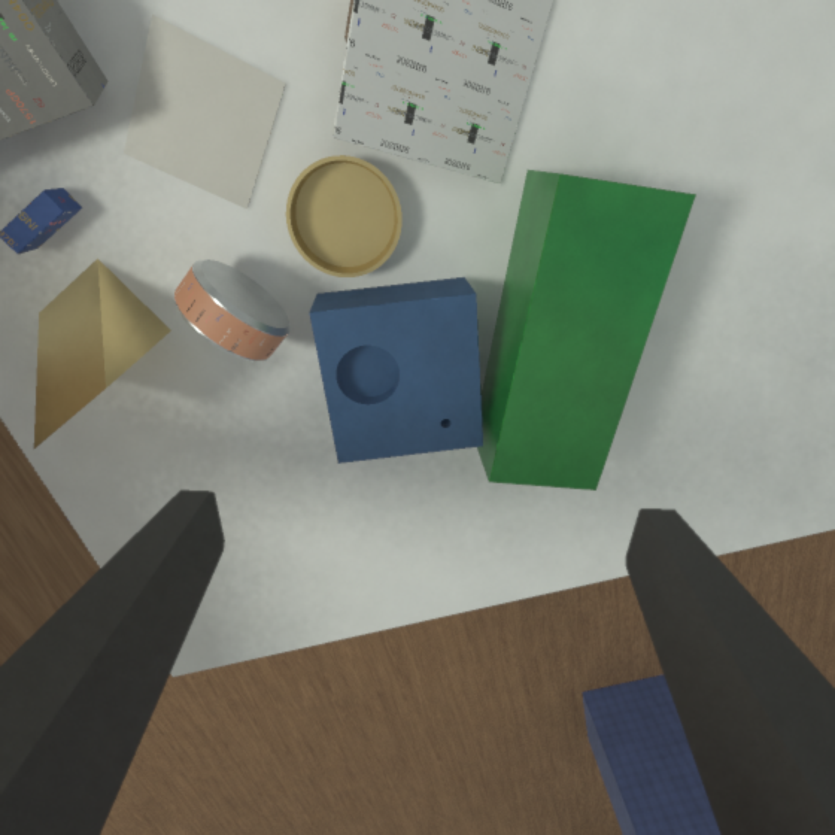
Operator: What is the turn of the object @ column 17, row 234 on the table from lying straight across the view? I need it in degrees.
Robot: 35
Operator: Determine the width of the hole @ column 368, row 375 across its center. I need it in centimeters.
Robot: 5
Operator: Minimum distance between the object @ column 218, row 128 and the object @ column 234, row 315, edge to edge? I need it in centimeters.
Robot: 5
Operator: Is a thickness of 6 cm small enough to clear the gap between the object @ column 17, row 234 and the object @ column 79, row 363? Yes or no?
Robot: no
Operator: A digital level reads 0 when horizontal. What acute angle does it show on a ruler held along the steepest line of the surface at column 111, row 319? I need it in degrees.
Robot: 90
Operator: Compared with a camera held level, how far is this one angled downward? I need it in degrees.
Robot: 63
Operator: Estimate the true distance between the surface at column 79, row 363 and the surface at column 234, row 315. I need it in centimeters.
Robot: 12
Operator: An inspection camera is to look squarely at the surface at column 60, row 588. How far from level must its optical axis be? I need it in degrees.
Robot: 0
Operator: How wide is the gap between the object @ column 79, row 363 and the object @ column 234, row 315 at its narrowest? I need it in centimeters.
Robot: 5
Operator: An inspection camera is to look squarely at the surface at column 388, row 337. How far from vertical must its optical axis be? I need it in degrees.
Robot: 0
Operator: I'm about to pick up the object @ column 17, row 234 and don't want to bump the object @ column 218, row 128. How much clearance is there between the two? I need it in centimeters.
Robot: 5
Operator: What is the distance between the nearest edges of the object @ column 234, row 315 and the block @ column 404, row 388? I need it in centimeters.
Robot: 2
